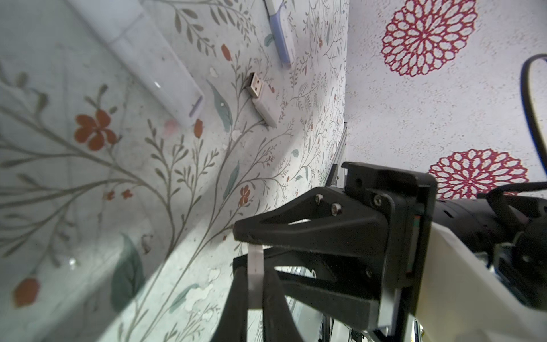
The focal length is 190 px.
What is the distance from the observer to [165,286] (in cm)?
9.2

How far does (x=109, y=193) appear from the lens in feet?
0.226

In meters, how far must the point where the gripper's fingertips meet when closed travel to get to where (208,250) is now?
0.037

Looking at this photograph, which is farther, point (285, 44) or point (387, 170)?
point (285, 44)

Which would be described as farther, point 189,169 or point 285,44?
point 285,44

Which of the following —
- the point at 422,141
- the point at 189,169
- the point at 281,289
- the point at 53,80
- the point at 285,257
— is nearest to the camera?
the point at 53,80

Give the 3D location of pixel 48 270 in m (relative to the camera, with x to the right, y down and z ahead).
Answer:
(-0.064, 0.029, 0.058)

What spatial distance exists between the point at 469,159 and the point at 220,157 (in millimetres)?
760

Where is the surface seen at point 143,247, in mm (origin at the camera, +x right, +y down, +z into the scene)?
(-49, 31, 81)

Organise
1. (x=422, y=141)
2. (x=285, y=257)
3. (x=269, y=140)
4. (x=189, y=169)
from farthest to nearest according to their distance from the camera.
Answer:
(x=422, y=141), (x=269, y=140), (x=285, y=257), (x=189, y=169)

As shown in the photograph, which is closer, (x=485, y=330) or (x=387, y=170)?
(x=485, y=330)

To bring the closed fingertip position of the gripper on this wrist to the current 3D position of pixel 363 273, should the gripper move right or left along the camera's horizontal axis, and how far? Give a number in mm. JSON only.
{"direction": "right", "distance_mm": 61}

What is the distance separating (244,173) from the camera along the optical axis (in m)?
0.139

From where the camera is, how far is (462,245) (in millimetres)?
93

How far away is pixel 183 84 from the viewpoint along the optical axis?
0.088 m

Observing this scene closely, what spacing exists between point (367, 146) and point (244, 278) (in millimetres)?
709

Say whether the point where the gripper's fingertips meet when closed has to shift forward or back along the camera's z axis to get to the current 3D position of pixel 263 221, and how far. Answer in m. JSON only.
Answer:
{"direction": "forward", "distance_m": 0.031}

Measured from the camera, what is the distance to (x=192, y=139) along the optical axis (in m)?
0.097

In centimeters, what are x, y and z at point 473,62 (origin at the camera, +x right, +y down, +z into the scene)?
(51.1, -24.0, 45.8)

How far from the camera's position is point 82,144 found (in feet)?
0.202

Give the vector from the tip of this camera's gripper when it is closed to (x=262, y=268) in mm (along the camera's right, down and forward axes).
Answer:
(1, -7, -5)

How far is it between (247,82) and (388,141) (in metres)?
0.657

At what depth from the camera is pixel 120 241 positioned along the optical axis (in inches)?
2.89

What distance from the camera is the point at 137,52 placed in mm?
70

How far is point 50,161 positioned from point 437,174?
0.839 meters

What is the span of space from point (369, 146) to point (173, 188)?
2.358 feet

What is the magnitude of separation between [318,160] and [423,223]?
0.197m
